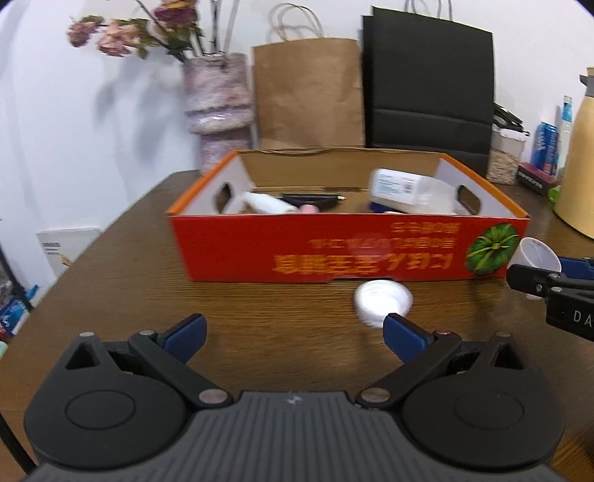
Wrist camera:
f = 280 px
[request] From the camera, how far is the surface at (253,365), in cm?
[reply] roughly 17.3 cm
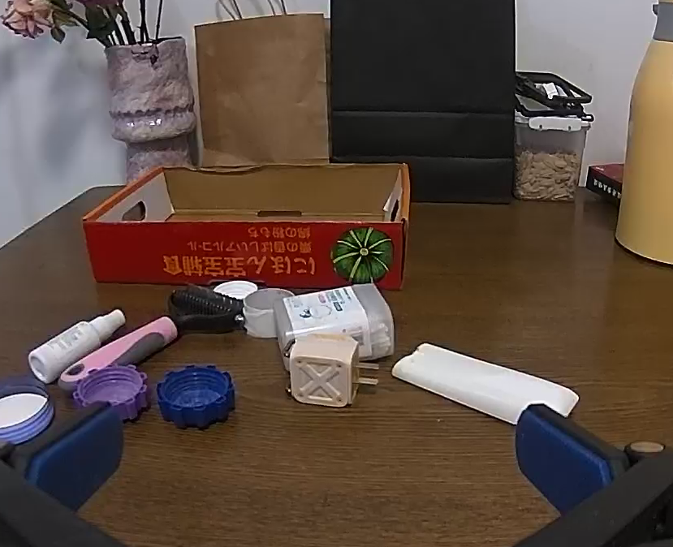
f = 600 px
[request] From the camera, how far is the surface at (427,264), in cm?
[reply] roughly 63.2 cm
